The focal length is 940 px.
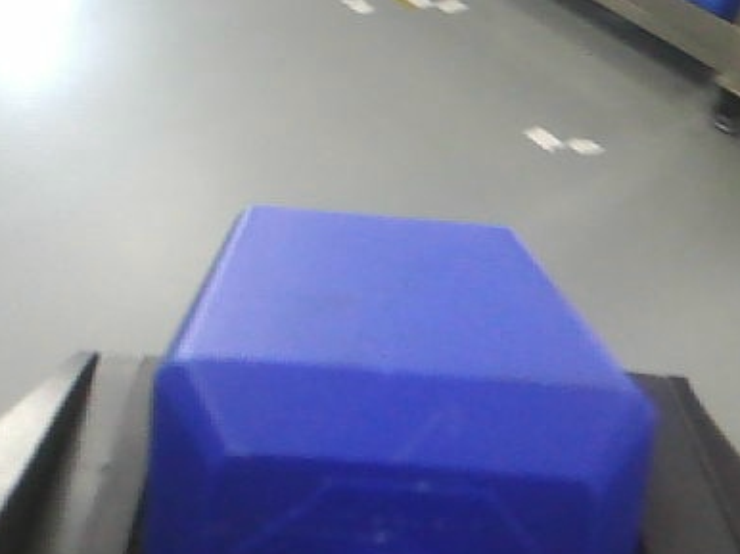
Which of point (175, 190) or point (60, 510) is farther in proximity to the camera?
point (175, 190)

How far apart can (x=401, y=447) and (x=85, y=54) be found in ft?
6.294

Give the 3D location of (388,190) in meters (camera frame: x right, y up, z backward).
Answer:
(0.032, 0.154, -1.677)

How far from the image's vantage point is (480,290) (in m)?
0.109

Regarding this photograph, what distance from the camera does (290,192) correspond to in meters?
1.643

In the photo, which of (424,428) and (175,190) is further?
(175,190)

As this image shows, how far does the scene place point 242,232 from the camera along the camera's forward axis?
0.117 m

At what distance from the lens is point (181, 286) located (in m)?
1.455

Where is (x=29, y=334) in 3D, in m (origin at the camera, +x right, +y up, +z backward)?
(-0.487, -0.082, -1.356)

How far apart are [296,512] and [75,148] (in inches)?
65.72

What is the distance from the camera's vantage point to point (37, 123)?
168.6 cm

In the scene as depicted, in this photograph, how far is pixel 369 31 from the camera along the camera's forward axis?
6.726ft

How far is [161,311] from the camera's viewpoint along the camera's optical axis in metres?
1.416

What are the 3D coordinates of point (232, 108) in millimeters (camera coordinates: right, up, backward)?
(-263, 323, -1790)

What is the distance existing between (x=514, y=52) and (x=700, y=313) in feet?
2.549

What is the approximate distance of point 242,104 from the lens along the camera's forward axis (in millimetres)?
1804

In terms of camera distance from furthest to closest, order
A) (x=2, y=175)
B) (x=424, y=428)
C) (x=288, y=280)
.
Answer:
(x=2, y=175)
(x=288, y=280)
(x=424, y=428)

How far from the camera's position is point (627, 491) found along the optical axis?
3.37 inches

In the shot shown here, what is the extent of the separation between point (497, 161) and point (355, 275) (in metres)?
1.696

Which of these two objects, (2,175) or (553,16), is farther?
(553,16)

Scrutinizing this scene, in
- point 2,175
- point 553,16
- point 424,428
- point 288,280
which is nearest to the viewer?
point 424,428

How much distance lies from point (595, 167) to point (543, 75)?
1.016ft
